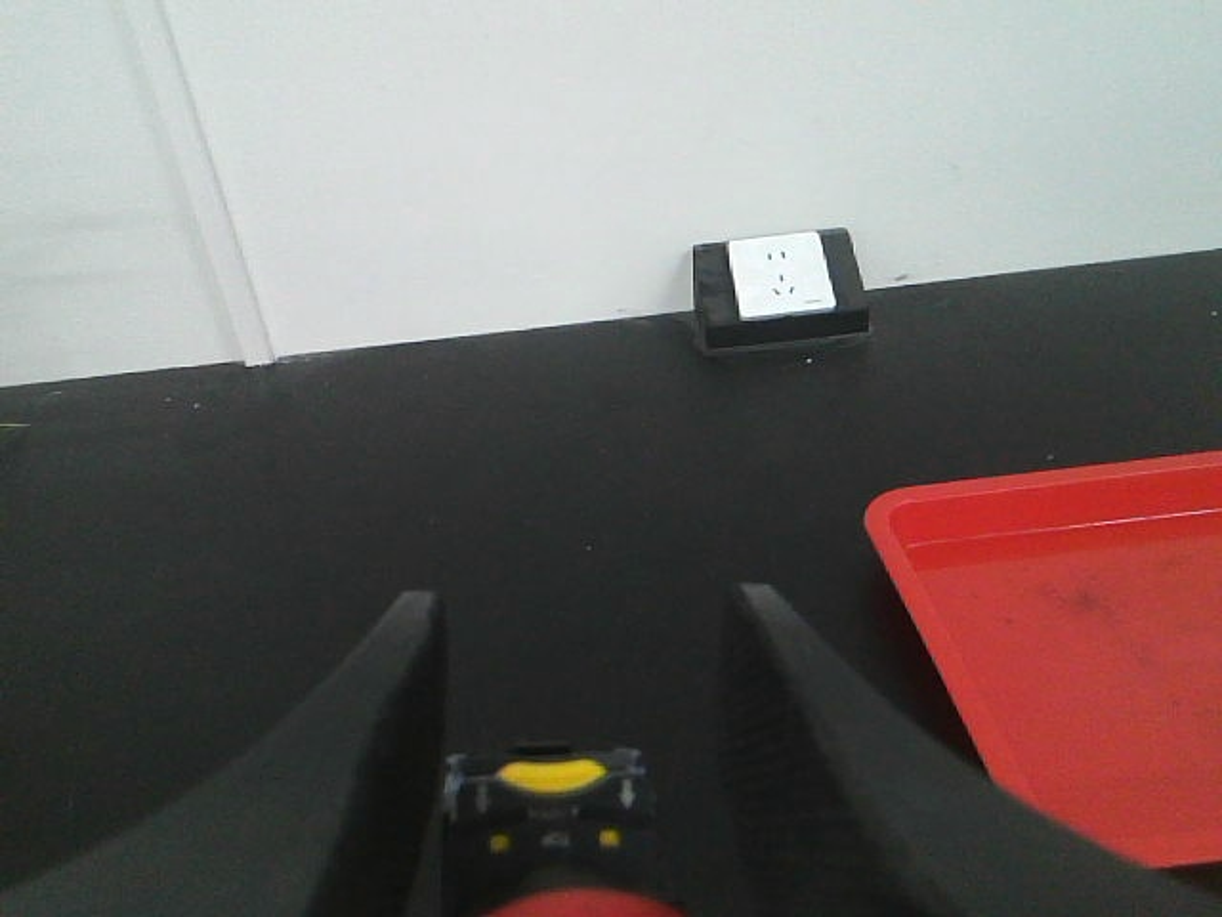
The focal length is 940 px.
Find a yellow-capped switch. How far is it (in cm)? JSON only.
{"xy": [548, 778], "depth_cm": 10.4}
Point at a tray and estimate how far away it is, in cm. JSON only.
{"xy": [1062, 591], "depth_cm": 54.8}
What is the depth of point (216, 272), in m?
0.894
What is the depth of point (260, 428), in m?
0.821
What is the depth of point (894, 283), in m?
0.931
